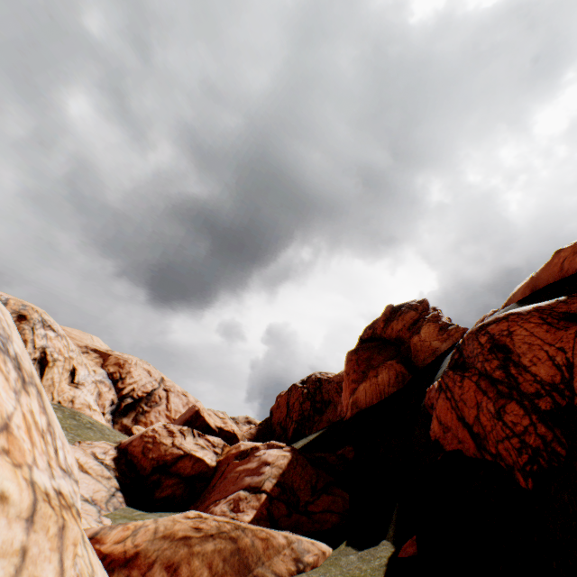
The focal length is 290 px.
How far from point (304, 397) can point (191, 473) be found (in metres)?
28.4

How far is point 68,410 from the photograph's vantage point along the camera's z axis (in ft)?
110

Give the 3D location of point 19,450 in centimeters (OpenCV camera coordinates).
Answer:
(-279, 168, 299)

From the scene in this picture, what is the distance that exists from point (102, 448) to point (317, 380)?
32766mm

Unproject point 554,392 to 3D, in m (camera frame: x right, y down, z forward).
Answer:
(6.98, 2.73, 7.56)

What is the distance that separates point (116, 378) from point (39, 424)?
6234 centimetres

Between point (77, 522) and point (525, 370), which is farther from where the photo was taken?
point (525, 370)

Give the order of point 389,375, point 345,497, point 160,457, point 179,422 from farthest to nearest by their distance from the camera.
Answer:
point 389,375 → point 179,422 → point 160,457 → point 345,497

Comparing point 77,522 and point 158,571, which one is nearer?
point 77,522

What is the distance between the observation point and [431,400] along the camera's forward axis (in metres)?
12.5

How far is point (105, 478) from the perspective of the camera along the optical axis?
50.8ft

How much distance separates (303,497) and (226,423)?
499 inches

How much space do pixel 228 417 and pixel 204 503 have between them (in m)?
12.7

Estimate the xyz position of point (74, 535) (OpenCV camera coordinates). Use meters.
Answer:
(-2.47, 2.86, 3.33)

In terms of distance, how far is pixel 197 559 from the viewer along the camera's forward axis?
7719 millimetres

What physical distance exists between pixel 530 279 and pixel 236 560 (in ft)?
49.5

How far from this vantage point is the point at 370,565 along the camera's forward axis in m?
7.96

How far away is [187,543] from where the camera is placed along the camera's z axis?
26.2 feet

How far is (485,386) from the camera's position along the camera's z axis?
29.3 ft

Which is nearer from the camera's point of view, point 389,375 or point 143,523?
point 143,523

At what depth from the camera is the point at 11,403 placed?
3176mm

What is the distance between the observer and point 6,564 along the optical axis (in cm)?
243

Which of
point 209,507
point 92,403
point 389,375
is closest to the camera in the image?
point 209,507
